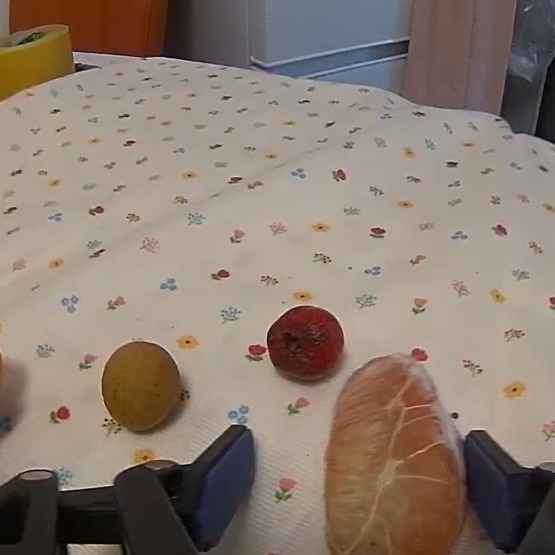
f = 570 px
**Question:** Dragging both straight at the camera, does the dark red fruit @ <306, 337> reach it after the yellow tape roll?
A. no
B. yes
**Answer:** A. no

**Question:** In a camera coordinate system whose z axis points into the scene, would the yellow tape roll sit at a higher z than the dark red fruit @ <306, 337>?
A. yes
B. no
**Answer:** A. yes

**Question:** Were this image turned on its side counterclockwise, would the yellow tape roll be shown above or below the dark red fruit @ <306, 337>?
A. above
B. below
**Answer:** B. below

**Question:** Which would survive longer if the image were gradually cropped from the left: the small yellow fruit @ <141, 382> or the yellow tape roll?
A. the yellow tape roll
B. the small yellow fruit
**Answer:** B. the small yellow fruit

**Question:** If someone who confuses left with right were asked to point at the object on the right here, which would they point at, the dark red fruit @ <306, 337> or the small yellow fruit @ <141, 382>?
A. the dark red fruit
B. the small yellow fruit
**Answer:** B. the small yellow fruit

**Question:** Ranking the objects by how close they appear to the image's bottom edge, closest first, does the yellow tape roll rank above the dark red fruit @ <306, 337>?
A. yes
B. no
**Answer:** B. no

